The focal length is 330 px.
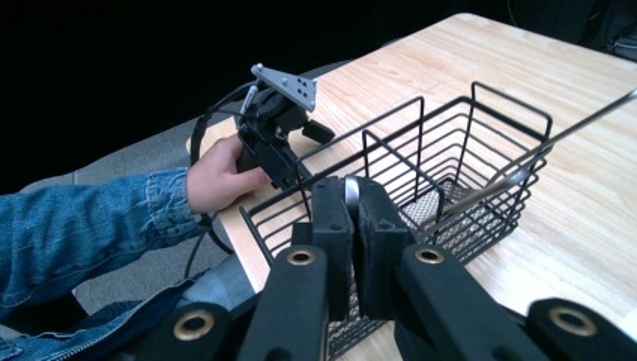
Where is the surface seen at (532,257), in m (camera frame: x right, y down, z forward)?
(0.195, 0.071, 0.295)

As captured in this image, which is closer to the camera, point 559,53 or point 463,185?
point 463,185

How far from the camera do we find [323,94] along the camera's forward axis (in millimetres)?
532

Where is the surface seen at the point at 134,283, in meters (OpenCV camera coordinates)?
(-0.666, 0.374, 1.177)

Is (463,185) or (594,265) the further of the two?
(463,185)

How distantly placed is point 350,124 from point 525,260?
27.3 centimetres

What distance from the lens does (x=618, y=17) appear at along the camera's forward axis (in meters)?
1.35

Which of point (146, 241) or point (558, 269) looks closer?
point (558, 269)

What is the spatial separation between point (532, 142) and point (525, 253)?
6.34 inches

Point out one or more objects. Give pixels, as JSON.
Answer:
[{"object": "fork handle", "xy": [350, 194]}]

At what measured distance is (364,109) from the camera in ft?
1.60

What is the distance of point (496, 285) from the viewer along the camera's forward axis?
11.18 inches

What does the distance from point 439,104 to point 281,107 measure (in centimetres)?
25.4

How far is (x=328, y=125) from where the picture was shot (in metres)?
0.48

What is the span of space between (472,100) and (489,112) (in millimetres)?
17

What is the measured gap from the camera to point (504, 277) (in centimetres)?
28.8

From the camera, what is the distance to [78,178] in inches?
56.31

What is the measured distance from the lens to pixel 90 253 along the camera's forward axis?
346 mm
